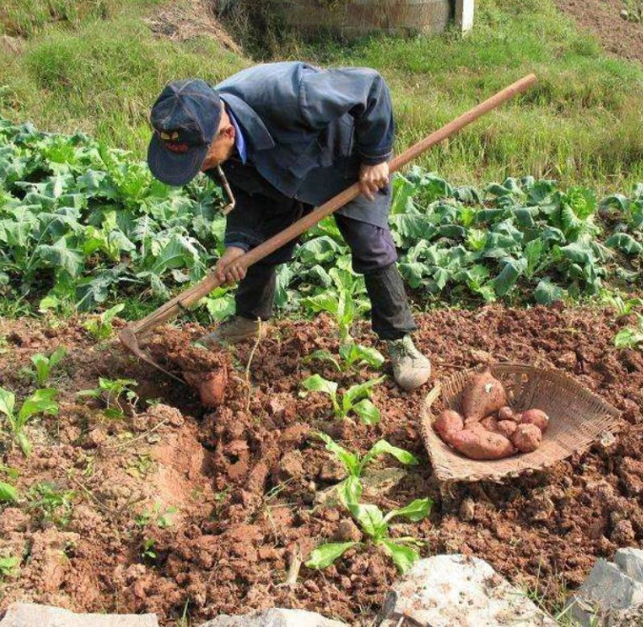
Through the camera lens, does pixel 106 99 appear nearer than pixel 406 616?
No

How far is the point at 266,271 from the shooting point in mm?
4258

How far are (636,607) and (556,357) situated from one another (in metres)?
1.81

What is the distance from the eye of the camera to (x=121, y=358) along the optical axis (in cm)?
423

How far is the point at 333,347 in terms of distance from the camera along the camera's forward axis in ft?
14.5

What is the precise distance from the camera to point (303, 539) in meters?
3.27

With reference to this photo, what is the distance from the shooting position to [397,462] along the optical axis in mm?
3738

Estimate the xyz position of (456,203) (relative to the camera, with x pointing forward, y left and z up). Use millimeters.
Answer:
(5758, -941, 765)

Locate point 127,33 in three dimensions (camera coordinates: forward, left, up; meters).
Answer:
(9.16, 2.15, 3.09)

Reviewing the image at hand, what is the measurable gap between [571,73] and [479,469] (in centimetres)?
664

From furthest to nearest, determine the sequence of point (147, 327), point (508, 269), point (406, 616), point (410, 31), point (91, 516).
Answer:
point (410, 31)
point (508, 269)
point (147, 327)
point (91, 516)
point (406, 616)

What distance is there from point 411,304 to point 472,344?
587 mm

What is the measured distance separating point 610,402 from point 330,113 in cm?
192

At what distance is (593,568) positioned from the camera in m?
2.99

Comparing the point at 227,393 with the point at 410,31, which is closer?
the point at 227,393

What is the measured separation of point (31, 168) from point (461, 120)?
357 cm

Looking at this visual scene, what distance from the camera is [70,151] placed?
617 cm

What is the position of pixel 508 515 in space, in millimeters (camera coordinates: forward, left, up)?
(3414, -770, -835)

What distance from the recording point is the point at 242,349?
175 inches

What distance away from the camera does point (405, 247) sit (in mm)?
5391

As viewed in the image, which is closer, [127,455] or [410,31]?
[127,455]

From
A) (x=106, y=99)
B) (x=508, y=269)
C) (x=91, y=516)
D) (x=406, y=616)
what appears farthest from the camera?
(x=106, y=99)

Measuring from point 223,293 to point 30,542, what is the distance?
77.7 inches
